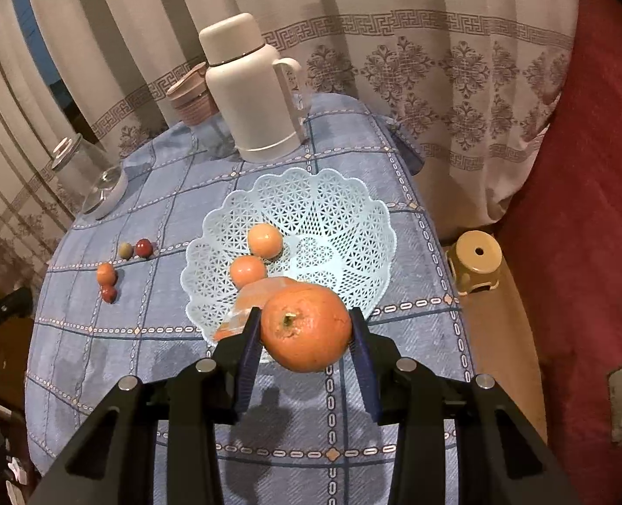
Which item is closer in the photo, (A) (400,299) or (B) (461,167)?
(A) (400,299)

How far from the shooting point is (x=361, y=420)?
19.3 cm

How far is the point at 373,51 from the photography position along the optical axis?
420 millimetres

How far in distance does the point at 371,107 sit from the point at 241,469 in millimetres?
689

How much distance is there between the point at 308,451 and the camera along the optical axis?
0.604 ft

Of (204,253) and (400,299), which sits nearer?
(400,299)

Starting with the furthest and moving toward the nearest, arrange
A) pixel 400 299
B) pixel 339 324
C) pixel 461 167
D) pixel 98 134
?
1. pixel 461 167
2. pixel 98 134
3. pixel 400 299
4. pixel 339 324

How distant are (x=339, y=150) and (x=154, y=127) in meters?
0.543

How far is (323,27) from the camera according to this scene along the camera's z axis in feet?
1.413

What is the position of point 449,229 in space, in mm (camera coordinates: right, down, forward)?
(534, -87, 927)

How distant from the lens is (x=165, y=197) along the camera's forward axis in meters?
0.442

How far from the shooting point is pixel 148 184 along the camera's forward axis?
492mm

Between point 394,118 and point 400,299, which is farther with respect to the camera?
point 394,118

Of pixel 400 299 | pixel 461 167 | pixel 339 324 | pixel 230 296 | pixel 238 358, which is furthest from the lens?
pixel 461 167

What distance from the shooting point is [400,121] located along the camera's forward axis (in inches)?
21.11

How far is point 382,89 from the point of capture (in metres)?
0.493

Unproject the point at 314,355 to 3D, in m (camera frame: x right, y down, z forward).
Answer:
(0.001, 0.039, 0.097)

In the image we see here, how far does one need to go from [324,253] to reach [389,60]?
43.1 cm

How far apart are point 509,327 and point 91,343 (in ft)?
3.968

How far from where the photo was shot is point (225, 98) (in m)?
0.337

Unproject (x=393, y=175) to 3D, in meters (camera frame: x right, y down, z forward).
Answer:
(0.117, -0.108, 0.353)

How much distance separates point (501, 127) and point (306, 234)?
708 millimetres

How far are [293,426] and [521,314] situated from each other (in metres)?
1.025
